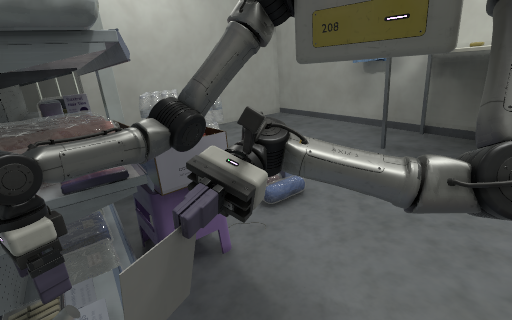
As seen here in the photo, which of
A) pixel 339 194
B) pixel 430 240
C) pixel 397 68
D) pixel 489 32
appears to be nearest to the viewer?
pixel 430 240

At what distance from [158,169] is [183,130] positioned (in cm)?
44.6

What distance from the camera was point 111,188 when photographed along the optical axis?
0.590m

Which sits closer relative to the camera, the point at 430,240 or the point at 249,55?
the point at 249,55

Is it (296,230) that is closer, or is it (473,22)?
(296,230)

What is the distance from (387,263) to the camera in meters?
1.138

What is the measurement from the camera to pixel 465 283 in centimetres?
101.0

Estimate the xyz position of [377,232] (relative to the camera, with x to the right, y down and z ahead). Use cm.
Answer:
(58.2, 34.7, 134.1)

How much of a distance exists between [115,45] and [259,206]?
125.7 cm

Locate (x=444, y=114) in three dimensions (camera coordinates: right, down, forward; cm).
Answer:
(181.7, -43.9, 269.7)

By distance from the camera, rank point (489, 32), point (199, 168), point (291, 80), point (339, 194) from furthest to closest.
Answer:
point (291, 80) > point (489, 32) > point (339, 194) > point (199, 168)

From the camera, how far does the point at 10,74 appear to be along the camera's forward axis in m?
1.386

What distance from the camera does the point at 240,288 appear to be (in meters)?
1.074

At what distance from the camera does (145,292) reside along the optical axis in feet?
1.014

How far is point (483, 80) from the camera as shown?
7.819 ft

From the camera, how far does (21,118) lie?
1.802 meters

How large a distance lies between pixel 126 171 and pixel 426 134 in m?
3.008

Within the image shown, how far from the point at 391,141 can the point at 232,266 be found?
2157mm

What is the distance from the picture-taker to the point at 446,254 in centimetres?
116.0

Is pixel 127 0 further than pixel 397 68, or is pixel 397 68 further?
pixel 127 0

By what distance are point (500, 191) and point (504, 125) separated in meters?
0.090

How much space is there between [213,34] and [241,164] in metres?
3.942

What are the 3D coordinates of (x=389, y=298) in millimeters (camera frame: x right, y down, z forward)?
(465, 482, 975)
